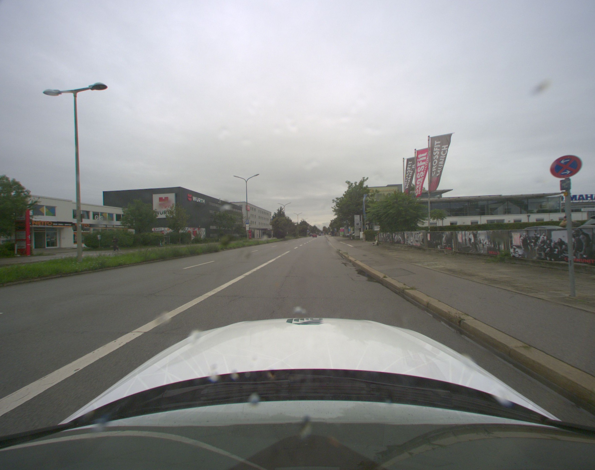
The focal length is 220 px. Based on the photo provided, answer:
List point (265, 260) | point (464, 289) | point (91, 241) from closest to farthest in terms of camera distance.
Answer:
point (464, 289), point (265, 260), point (91, 241)

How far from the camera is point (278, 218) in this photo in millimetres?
56689

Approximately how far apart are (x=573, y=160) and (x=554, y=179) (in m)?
0.37

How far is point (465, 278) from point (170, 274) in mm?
10826

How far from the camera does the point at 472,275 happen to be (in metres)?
6.71

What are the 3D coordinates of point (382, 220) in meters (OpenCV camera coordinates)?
(7.54, -1.25, 20.78)

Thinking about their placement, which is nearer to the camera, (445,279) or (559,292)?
(559,292)

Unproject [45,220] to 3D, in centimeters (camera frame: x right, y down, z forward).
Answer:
(-3822, -193, 3317)

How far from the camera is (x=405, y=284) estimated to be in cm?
646

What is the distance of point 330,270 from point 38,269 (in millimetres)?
11203

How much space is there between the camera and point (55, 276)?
27.9 ft

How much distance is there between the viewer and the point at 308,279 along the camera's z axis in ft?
26.9

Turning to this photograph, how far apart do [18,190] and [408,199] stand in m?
35.1

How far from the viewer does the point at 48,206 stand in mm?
33576

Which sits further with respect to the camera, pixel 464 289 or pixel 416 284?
pixel 416 284

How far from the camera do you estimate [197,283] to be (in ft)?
25.7

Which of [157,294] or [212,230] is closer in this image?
[157,294]

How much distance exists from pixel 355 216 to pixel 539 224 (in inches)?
1006

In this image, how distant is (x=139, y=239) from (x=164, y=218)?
17.0m

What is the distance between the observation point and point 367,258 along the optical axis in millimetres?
12971

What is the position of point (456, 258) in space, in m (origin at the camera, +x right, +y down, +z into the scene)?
(7.38, 1.16, 10.62)

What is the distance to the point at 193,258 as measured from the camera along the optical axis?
1641 centimetres

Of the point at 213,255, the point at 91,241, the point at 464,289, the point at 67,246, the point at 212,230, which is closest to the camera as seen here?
the point at 464,289
